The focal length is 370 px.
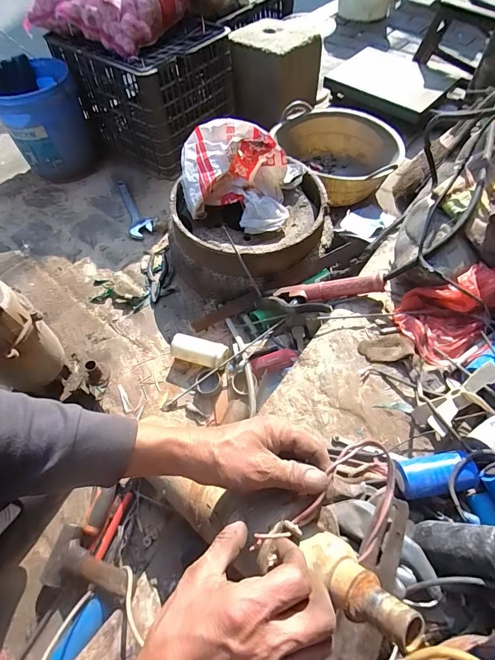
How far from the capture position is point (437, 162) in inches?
41.20

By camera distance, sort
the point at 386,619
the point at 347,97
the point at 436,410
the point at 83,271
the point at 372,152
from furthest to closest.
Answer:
1. the point at 347,97
2. the point at 372,152
3. the point at 83,271
4. the point at 436,410
5. the point at 386,619

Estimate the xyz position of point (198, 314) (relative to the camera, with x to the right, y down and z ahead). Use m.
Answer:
(-0.125, -0.039, 0.932)

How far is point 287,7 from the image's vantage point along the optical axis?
1362 millimetres

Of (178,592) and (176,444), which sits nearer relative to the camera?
(178,592)

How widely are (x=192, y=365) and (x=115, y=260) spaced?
1.428 ft

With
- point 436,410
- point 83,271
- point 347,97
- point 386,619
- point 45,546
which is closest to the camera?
point 386,619

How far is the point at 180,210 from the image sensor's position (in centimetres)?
96.3

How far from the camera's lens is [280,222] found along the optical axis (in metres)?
0.890

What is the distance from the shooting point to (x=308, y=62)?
121.9cm

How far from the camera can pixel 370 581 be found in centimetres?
28.8

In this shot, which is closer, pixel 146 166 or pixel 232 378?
pixel 232 378

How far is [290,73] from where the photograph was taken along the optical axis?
4.024ft

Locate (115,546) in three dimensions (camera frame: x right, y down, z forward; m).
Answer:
(-0.225, 0.368, 0.625)

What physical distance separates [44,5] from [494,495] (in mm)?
1730

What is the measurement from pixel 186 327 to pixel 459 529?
0.656m

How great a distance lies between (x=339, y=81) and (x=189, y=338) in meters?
1.280

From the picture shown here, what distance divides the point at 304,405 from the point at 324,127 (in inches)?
40.51

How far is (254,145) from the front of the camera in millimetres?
887

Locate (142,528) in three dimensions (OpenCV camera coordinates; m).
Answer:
(-0.190, 0.359, 0.666)

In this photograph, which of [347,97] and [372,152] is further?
[347,97]

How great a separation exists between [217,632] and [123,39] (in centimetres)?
137.0

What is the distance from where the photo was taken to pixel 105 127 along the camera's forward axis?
1.408m
